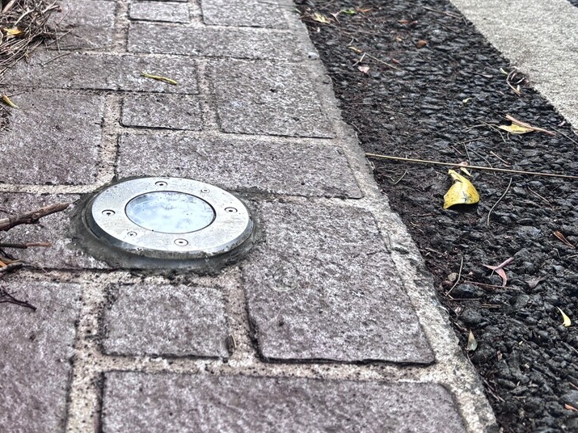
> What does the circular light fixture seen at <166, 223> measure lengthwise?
11.7 cm.
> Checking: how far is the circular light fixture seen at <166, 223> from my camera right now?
84.5 cm.
